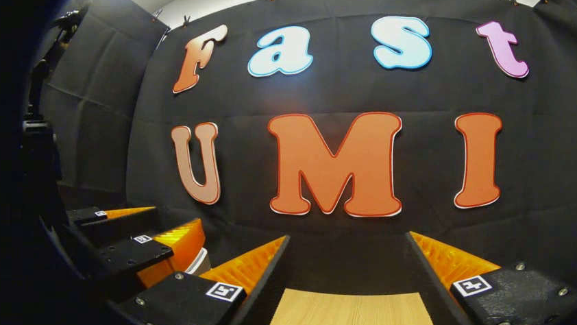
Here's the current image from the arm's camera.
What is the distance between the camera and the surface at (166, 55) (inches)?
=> ~34.3 inches
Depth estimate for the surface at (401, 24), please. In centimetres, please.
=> ~52.0 centimetres
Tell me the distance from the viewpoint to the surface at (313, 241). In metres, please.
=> ~0.587 metres
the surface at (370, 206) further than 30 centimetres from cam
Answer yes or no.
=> yes
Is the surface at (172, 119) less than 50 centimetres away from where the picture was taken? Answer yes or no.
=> no
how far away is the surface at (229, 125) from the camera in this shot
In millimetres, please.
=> ~652 millimetres
